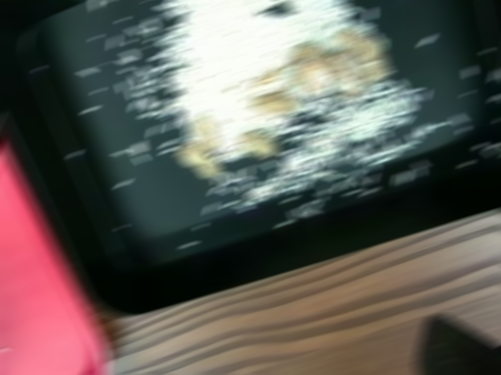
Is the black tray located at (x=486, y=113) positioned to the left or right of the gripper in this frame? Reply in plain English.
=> Looks like right.
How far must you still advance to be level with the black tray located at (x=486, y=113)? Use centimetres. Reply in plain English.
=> Approx. 17.5 centimeters.
